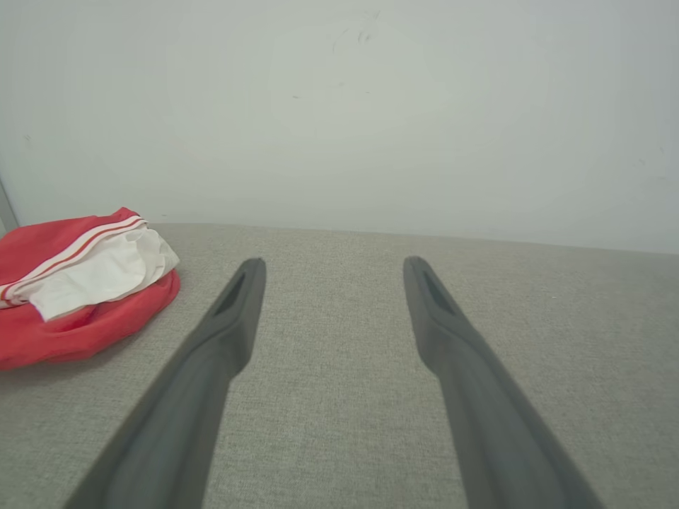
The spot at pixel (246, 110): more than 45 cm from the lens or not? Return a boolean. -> true
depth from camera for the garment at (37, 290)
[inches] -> Measured from the camera, the garment at (37, 290) is 10.5 in away.
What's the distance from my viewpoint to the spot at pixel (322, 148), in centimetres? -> In camera coordinates, the spot at pixel (322, 148) has a depth of 60.0 cm.
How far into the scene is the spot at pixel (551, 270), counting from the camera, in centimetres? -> The distance between the lens and the spot at pixel (551, 270) is 39.7 cm.
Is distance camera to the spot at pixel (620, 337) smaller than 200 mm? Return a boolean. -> false
